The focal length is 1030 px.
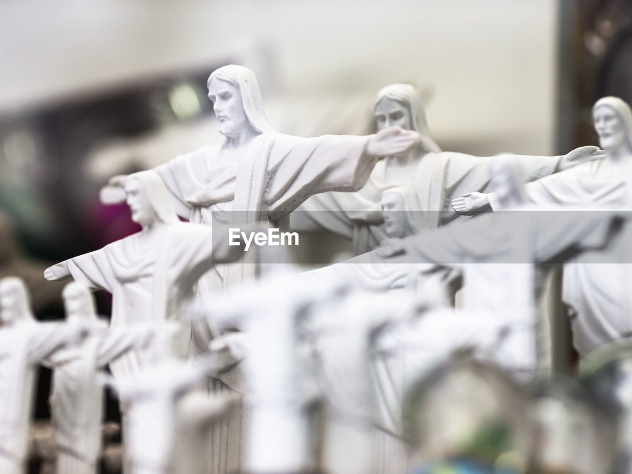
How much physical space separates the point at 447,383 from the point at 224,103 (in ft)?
5.65

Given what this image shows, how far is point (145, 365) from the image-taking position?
3.77 meters

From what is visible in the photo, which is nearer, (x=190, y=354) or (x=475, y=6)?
(x=190, y=354)

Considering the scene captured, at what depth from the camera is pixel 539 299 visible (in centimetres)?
368

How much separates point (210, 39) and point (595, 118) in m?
5.18

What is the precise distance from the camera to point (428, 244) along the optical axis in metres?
3.84

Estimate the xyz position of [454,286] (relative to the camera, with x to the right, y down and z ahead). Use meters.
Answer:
(0.53, 0.19, 3.92)

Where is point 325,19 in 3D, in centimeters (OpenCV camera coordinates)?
(8, -180, 849)

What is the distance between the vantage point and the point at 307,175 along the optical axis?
408 cm

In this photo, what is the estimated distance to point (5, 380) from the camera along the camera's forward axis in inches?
162

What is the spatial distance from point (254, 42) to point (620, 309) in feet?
17.5

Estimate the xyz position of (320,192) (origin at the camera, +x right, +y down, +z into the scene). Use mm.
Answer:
(18, -180, 4176)

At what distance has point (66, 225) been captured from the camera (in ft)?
29.1

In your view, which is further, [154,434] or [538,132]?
[538,132]

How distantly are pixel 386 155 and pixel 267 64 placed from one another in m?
4.76

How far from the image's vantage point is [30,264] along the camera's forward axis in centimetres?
812

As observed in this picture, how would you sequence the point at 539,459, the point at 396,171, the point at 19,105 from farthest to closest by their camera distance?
the point at 19,105
the point at 396,171
the point at 539,459

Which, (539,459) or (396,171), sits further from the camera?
(396,171)

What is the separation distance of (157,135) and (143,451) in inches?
212

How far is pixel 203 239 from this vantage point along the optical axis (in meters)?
3.81

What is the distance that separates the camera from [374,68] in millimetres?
8257

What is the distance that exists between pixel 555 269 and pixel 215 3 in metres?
5.39

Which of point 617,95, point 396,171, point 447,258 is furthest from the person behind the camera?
point 617,95
